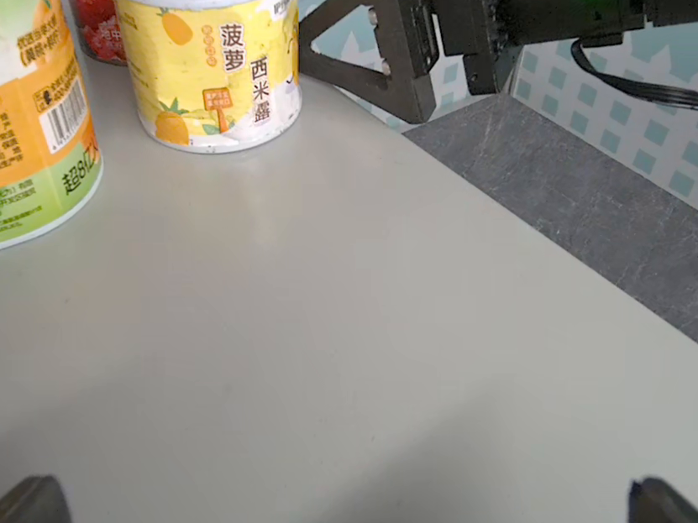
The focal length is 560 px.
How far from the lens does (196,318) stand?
0.176 m

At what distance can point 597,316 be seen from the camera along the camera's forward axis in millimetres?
183

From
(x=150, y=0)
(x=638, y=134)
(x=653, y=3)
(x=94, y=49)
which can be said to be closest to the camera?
(x=150, y=0)

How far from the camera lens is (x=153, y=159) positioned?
0.748 feet

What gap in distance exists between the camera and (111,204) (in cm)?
20.8

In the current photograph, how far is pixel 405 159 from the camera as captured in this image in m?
0.234

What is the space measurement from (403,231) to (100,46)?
7.16 inches

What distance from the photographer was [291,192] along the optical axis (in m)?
0.218

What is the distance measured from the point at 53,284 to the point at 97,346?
31mm

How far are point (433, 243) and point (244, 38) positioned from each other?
98 mm

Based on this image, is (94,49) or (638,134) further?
(638,134)

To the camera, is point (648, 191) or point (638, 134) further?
point (638, 134)

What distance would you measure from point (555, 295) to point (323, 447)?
90 millimetres

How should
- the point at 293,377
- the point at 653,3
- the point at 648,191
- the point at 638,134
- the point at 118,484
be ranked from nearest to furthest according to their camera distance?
the point at 118,484 < the point at 293,377 < the point at 653,3 < the point at 648,191 < the point at 638,134

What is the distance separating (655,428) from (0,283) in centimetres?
19.9

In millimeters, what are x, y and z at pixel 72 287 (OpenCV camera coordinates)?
(-89, 7, 182)

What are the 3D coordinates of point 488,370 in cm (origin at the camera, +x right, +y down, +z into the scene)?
(4.0, 2.8, 16.8)

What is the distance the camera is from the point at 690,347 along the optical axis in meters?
0.176

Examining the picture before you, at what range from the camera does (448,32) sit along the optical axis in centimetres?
22.9

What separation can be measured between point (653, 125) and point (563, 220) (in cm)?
22.5

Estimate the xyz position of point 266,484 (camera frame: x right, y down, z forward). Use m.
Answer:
(-0.020, 0.050, 0.144)

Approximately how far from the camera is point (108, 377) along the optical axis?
0.161m

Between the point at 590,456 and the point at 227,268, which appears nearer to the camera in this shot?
the point at 590,456
